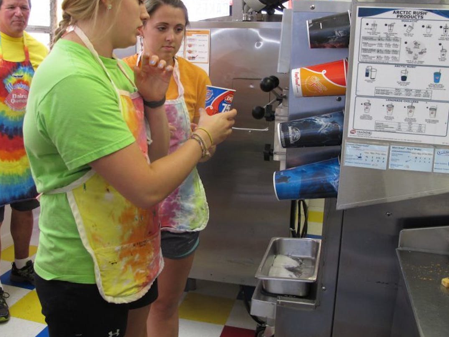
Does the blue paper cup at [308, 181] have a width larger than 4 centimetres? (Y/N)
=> Y
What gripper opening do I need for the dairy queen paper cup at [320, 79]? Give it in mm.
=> 85 millimetres
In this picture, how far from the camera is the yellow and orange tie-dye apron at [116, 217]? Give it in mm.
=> 1579 millimetres
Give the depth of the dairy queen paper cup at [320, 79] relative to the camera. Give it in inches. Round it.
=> 70 inches
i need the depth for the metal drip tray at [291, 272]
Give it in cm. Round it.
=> 208 centimetres
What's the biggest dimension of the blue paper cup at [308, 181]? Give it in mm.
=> 183 millimetres
